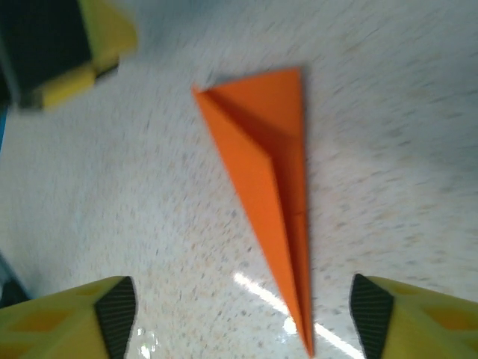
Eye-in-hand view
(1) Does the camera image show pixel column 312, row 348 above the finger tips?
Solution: No
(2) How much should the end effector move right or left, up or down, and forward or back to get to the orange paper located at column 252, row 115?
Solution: Right by 0.7 cm, up by 2.2 cm, forward by 14.4 cm
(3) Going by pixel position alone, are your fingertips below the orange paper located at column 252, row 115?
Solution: Yes
